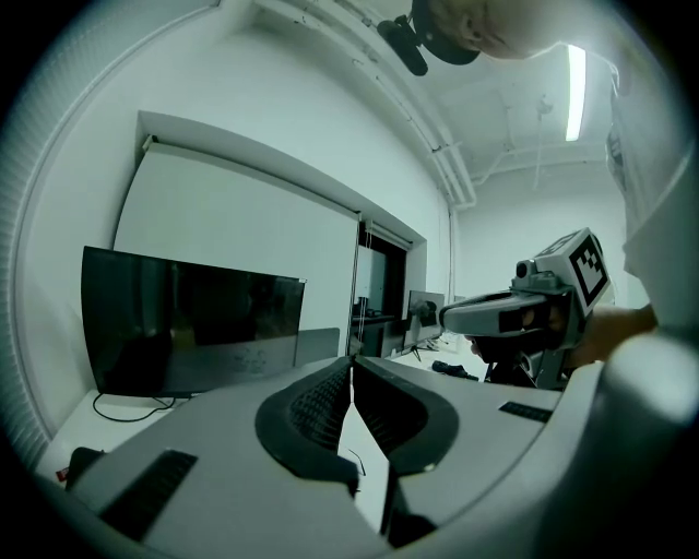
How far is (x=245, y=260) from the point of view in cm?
68.8

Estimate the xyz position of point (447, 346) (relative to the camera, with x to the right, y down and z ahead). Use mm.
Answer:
(892, 625, 1327)

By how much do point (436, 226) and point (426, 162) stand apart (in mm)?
898

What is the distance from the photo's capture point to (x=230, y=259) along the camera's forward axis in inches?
25.45

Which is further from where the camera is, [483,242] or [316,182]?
[483,242]

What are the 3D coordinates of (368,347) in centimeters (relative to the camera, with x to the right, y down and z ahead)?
(17.1, 64.1, 145.8)

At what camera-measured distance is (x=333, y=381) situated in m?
0.084

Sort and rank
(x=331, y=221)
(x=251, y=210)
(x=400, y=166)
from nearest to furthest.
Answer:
1. (x=251, y=210)
2. (x=331, y=221)
3. (x=400, y=166)

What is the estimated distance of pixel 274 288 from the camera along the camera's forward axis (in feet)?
1.533

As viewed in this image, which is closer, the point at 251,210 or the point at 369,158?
the point at 251,210

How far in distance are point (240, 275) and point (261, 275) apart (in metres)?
0.058

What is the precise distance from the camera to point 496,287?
211.0 cm

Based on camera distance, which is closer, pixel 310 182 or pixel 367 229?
pixel 310 182

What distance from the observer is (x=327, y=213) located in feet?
3.287

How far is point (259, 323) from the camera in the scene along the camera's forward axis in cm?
44.0

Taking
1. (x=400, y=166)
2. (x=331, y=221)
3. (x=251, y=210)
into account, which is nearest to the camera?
(x=251, y=210)

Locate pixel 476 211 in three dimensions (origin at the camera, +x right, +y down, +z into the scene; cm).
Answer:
(225.3, -120.8, 239.4)

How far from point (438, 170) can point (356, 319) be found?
2160 millimetres

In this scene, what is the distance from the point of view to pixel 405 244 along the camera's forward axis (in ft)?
5.753

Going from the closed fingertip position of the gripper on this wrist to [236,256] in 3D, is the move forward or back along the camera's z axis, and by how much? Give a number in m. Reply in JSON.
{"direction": "forward", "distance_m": 0.552}

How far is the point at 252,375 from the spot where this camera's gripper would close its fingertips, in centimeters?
50.7

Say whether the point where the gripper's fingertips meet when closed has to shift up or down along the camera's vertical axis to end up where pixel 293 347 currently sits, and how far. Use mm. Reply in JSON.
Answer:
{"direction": "down", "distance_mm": 183}

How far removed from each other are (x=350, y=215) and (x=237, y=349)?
1.041m

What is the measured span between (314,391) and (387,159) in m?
1.642

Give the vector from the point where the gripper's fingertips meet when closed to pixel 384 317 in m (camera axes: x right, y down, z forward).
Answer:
(0.361, 0.354, 1.593)

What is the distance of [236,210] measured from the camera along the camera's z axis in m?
0.648

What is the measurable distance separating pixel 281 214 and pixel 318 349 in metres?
0.703
